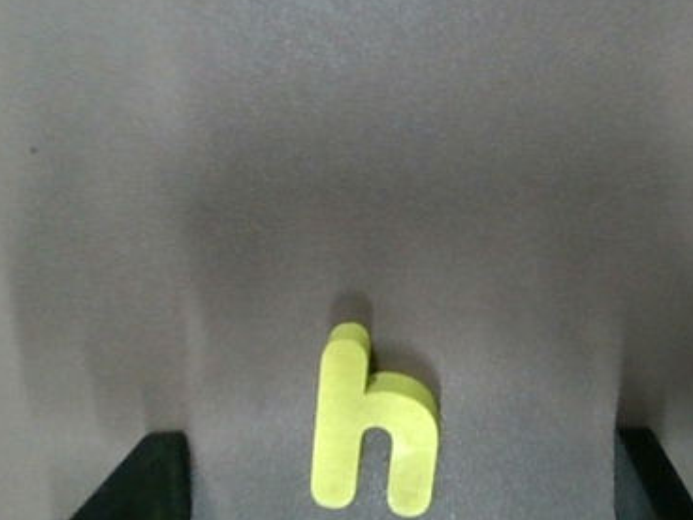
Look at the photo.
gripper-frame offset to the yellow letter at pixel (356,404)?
Shift 7 millimetres left, 22 millimetres up and 29 millimetres back.
